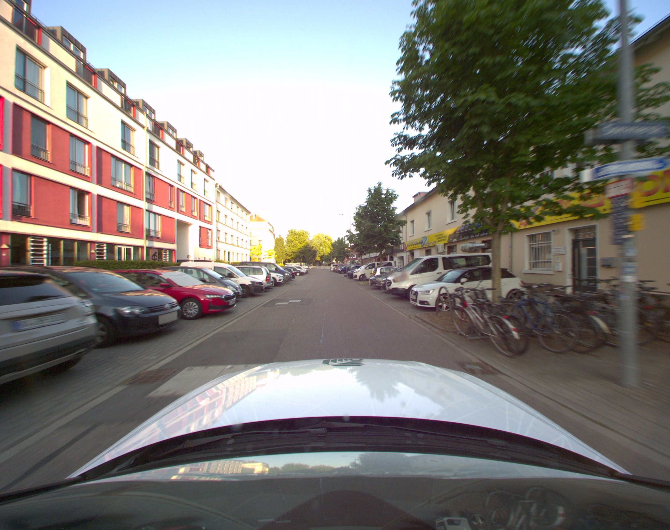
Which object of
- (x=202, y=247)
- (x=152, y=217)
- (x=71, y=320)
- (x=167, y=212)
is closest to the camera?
(x=71, y=320)

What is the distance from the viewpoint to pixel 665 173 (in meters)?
6.90

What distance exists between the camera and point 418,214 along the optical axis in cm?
2590

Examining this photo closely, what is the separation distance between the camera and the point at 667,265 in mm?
7005

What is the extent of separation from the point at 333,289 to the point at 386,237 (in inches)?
239

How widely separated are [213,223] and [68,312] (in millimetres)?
37513

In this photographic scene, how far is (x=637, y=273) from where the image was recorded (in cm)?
768

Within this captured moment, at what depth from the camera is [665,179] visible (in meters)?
6.90

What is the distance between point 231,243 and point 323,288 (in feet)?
114

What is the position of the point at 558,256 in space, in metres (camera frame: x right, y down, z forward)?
(8.93, -0.29, 10.24)

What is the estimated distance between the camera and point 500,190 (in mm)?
6006

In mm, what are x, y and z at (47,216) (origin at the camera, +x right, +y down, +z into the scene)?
(-17711, -2799, 15220)

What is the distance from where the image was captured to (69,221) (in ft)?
54.2

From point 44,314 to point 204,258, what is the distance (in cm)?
3482

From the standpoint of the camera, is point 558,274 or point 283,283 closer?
point 558,274

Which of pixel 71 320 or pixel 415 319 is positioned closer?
pixel 71 320

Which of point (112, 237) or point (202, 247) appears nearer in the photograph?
point (112, 237)

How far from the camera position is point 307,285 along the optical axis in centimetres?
2235

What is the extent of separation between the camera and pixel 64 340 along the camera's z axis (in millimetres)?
3268

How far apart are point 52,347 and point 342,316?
6001 mm

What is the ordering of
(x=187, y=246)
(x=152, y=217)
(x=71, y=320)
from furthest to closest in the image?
(x=187, y=246) → (x=152, y=217) → (x=71, y=320)

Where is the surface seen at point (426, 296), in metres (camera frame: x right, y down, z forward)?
(2.93, 1.11, 8.49)

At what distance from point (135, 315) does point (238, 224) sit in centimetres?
4896
